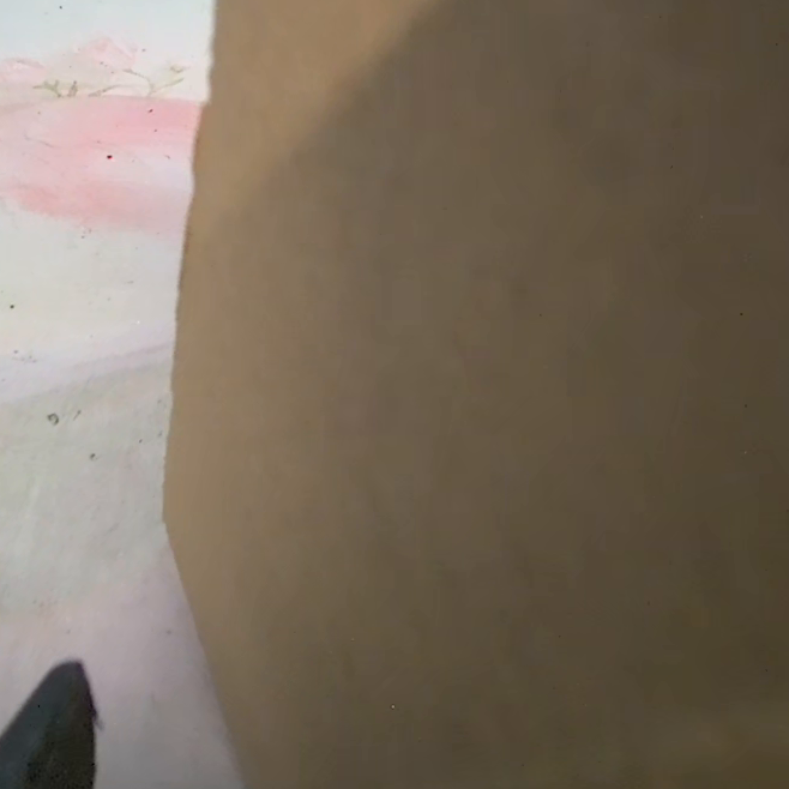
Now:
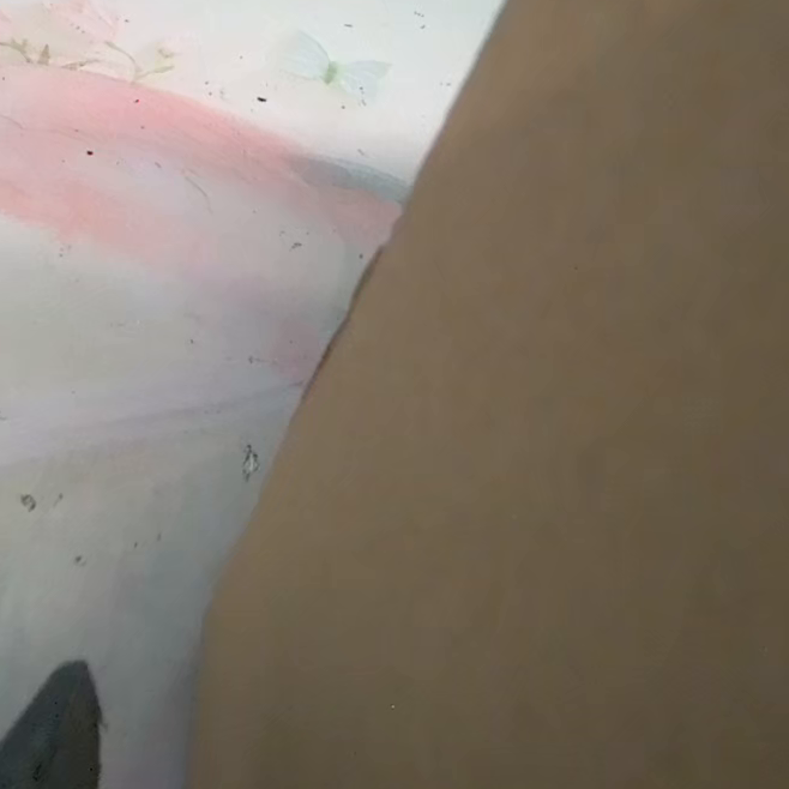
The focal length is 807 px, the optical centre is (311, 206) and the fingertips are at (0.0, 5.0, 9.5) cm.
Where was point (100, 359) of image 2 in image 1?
[113, 309]
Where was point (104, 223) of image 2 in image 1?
[120, 208]
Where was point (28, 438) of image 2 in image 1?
[54, 373]
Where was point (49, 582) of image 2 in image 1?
[69, 473]
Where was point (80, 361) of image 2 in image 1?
[97, 312]
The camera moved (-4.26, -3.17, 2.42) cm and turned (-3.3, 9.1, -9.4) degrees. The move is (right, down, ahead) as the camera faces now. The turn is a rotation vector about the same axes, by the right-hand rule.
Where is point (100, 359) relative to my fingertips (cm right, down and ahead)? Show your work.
Match in image 1: (113, 309)
Lens distortion: small
With the camera's turn undone = (113, 309) rotated by (3.3, -9.1, 9.4) degrees = (-39, 220)
Parallax in x = -39 − 100 = -139 px
Pixels from centre = -39 − 311 = -350 px
Depth = (focal length × move right − pixels from centre × move ahead) / parallax = (807 × (-4.26) − (-350) × 2.42) / (-139) = (-3437.82 − (-847)) / (-139) = -2590.82 / (-139) = 18.6 cm
Right of the camera ≈ -4.8 cm
Down from the camera ≈ 3.3 cm
From the fingertips = (right, down, depth) − fingertips = (-4.8, 3.3, 18.6) − (0.0, 5.0, 9.5) = (-4.8, -1.7, 9.1) cm
Between the fingers? no
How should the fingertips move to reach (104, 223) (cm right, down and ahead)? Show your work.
Match in image 1: (120, 208)
Lens distortion: small
With the camera's turn undone = (120, 208) rotated by (3.3, -9.1, 9.4) degrees = (-16, 117)
Parallax in x = -16 − 104 = -120 px
Pixels from centre = -16 − 311 = -327 px
Depth = (focal length × move right − pixels from centre × move ahead) / parallax = (807 × (-4.26) − (-327) × 2.42) / (-120) = (-3437.82 − (-791.34)) / (-120) = -2646.48 / (-120) = 22.1 cm
Right of the camera = (x − centre x) × depth / focal length = (104 − 311) × 22.1 / 807 = -5.7 cm
Down from the camera = (y − centre y) × depth / focal length = (223 − 206) × 22.1 / 807 = 0.5 cm
From the fingertips = (right, down, depth) − fingertips = (-5.7, 0.5, 22.1) − (0.0, 5.0, 9.5) = (-5.7, -4.5, 12.6) cm
Between the fingers? no
